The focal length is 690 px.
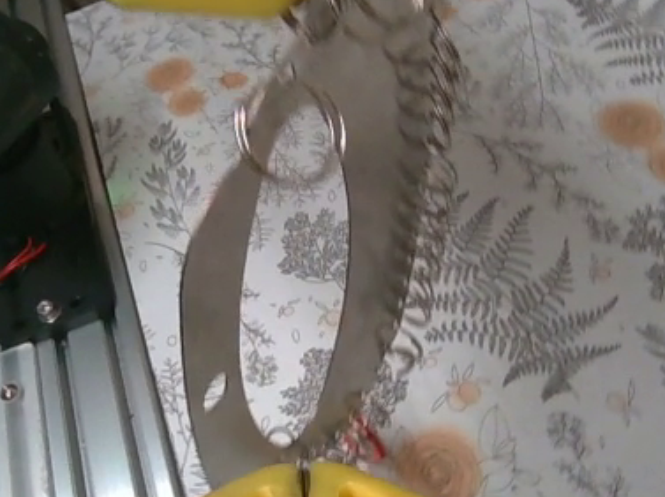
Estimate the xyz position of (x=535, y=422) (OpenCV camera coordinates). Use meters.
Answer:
(0.094, 0.081, 0.328)

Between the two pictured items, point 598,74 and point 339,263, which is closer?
point 339,263

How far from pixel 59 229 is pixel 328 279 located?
178 mm

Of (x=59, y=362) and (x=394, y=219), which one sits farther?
(x=59, y=362)

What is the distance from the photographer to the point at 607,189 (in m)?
0.41

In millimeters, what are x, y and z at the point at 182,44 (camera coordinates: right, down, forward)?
(-122, -165, 549)

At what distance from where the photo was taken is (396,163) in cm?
17.4

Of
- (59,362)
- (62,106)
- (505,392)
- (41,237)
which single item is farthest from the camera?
(62,106)

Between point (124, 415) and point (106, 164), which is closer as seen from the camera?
point (124, 415)

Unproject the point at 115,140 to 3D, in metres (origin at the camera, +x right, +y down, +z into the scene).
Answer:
(-0.157, -0.079, 0.490)

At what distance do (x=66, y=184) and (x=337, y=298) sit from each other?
18.3cm

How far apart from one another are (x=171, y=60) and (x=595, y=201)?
33.2cm

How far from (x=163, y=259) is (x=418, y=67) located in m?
0.29

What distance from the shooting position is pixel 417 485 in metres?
0.32

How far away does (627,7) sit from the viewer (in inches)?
19.71

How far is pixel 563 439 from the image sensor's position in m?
0.32

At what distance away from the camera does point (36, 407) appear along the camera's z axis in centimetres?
36.5

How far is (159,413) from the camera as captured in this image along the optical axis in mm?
355

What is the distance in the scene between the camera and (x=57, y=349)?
39.0 centimetres

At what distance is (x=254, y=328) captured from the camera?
1.240 feet

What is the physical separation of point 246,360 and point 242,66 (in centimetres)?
25.3

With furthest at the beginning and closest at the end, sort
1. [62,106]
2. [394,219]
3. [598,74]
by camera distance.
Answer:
1. [62,106]
2. [598,74]
3. [394,219]

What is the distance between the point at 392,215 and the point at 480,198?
0.24m
